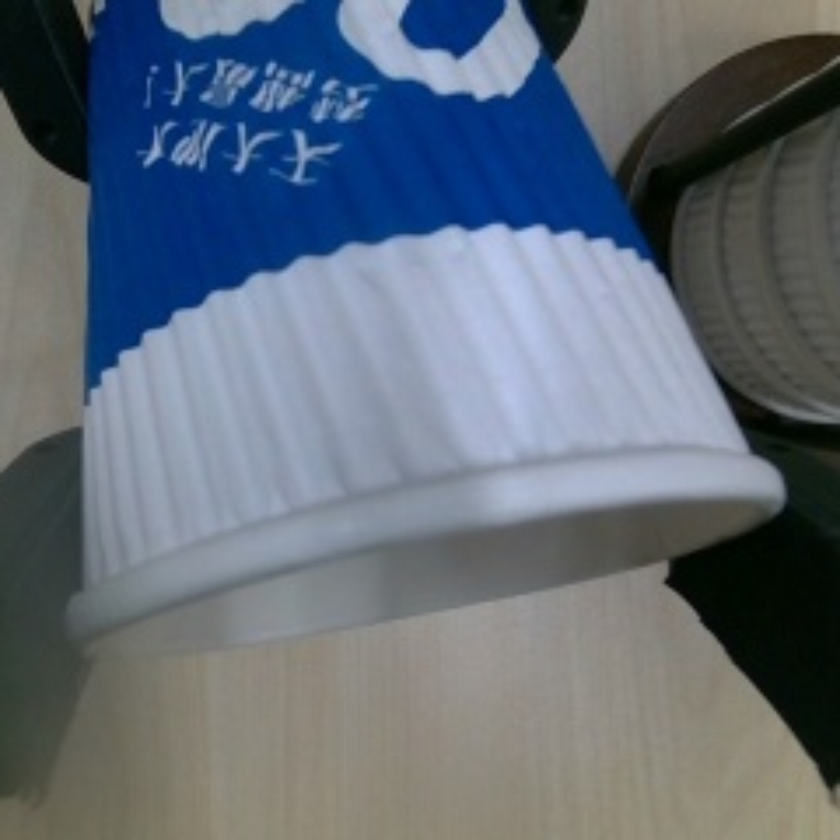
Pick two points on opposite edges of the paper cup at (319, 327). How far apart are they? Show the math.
Actual size ≈ 5.1 cm
Opposite edges: (89, 327), (684, 327)
Size in the image = 684 − 89 = 595 px
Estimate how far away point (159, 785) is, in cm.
18.6
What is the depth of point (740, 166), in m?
0.153
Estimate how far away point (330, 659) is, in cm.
18.8
